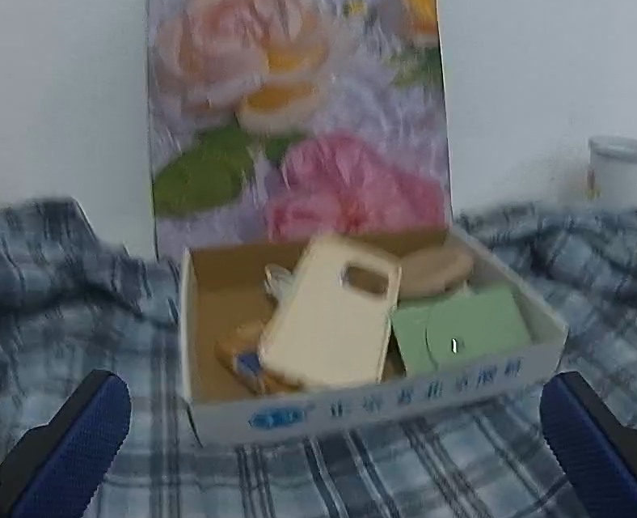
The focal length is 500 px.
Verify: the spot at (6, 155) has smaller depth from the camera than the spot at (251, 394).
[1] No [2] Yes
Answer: [1] No
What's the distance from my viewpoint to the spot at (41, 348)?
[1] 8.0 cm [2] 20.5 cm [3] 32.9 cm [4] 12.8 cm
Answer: [3] 32.9 cm
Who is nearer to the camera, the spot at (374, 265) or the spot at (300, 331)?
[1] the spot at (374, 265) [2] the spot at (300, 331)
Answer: [2] the spot at (300, 331)
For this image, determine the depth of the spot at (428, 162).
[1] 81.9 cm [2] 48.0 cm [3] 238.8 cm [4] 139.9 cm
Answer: [2] 48.0 cm
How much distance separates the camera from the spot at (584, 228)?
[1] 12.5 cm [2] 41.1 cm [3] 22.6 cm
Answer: [2] 41.1 cm
